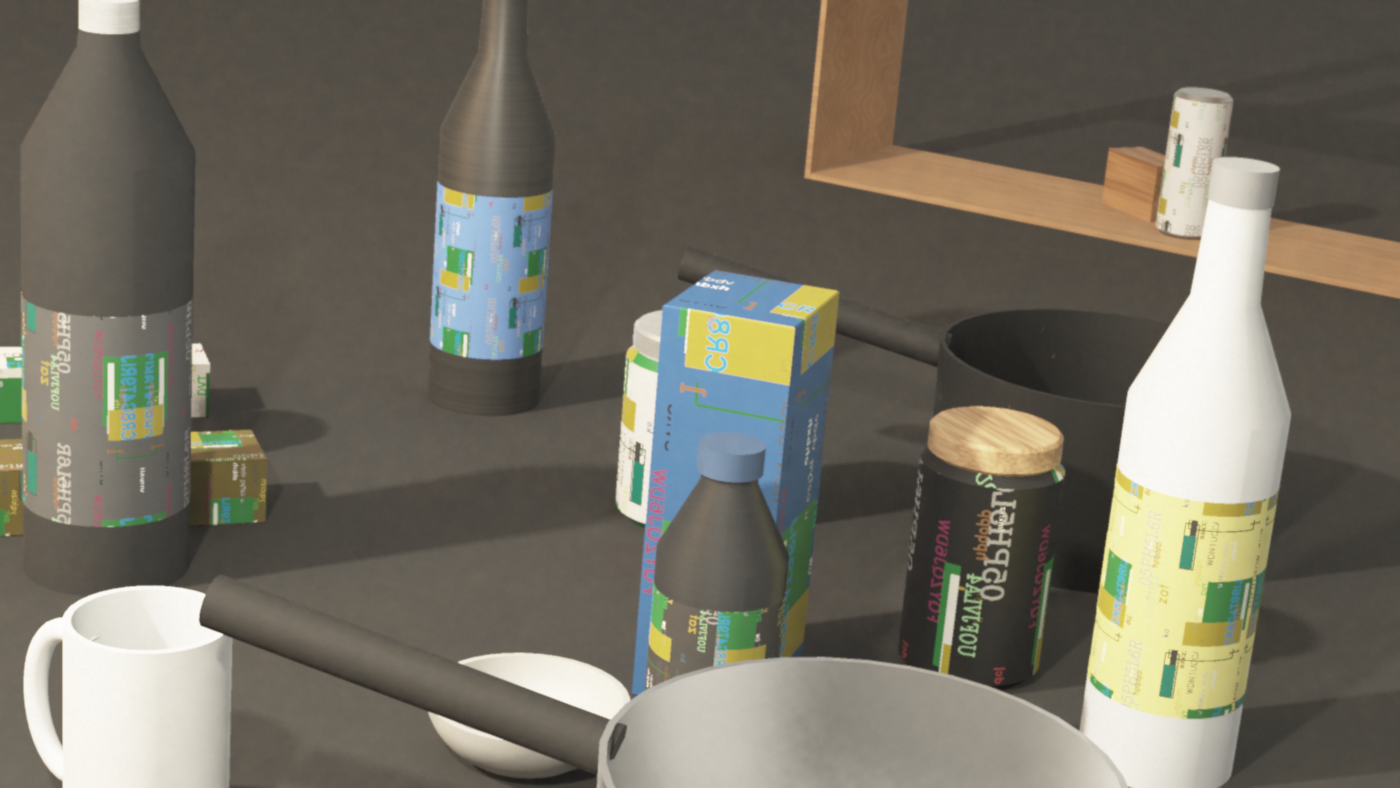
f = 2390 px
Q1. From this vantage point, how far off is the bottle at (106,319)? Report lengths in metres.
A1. 1.22 metres.

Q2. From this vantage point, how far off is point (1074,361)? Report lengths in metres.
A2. 1.54 metres.

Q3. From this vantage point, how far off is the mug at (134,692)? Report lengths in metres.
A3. 0.95 metres.

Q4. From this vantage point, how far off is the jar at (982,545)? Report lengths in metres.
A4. 1.21 metres.

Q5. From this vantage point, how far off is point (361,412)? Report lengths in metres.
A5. 1.58 metres.

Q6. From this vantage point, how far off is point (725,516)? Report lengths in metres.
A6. 1.06 metres.

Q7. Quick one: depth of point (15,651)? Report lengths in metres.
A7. 1.20 metres.

